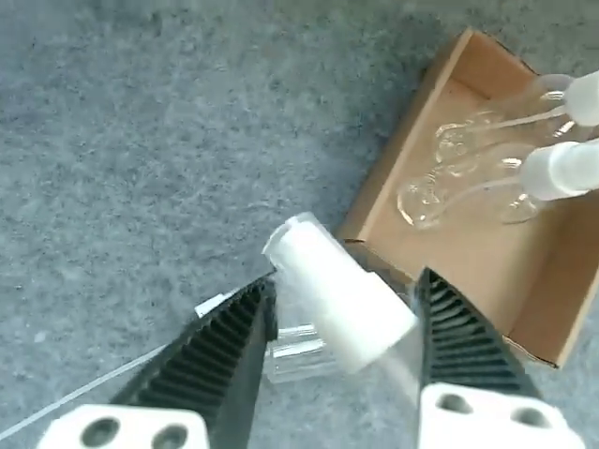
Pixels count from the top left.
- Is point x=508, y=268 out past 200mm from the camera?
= Yes
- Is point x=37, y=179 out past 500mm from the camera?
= No
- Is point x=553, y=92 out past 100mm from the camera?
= Yes
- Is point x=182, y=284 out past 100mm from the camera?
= Yes
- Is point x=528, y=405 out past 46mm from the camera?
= Yes
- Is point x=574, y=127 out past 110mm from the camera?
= Yes
